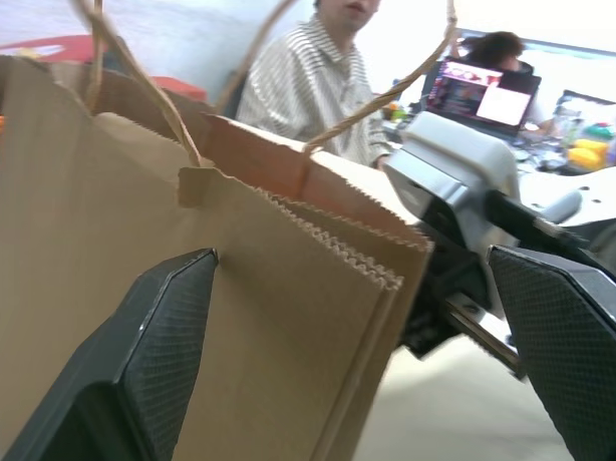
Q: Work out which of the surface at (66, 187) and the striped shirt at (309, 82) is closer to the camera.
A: The surface at (66, 187), I think.
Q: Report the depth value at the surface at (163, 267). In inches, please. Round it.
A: It's 3 in away.
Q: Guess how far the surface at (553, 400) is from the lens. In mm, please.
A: Estimated at 75 mm.
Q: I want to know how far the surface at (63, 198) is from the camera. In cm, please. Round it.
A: Somewhere near 16 cm.
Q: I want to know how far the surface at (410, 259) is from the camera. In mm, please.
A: 97 mm.
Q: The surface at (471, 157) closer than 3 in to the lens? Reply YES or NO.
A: NO
